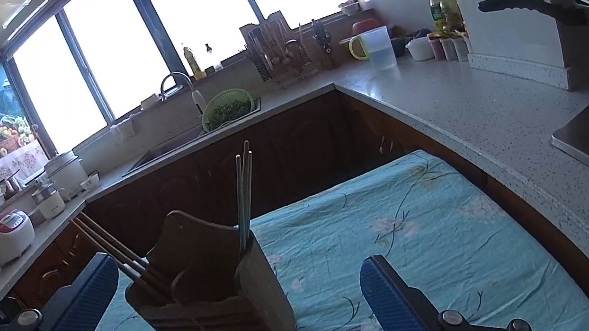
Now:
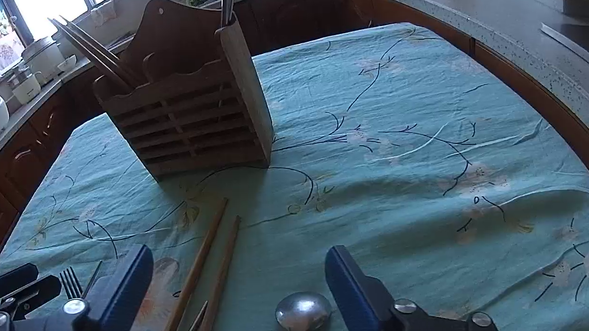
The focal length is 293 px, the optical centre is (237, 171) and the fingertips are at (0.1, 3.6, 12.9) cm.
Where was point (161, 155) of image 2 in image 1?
out of view
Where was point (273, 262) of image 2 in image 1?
out of view
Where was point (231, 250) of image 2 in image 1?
out of view
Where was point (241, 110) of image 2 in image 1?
[263, 328]
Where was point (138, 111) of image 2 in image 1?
[169, 320]
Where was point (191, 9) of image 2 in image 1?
[210, 219]
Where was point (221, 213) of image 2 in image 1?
out of view
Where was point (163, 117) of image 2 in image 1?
[193, 327]
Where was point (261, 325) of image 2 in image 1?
out of view
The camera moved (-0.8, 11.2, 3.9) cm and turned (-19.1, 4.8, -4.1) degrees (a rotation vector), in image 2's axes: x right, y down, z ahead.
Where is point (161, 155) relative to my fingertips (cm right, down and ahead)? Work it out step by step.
In image 1: out of view, so can't triangulate
Depth ≈ 30.0 cm
Right of the camera ≈ -8.0 cm
Down from the camera ≈ -1.7 cm
Offset = (right, down, depth) − fingertips = (-8.0, -1.7, 30.0) − (0.1, 3.6, 12.9) = (-8.1, -5.3, 17.1) cm
Would closing now pinch that exact spot? no
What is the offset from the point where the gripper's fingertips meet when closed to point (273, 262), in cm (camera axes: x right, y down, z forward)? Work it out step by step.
In image 1: out of view, so can't triangulate
Depth ≈ 20.2 cm
Right of the camera ≈ 2.6 cm
Down from the camera ≈ 6.5 cm
Offset = (right, down, depth) − fingertips = (2.6, 6.5, 20.2) − (0.1, 3.6, 12.9) = (2.5, 2.9, 7.3) cm
Would closing now pinch that exact spot? no
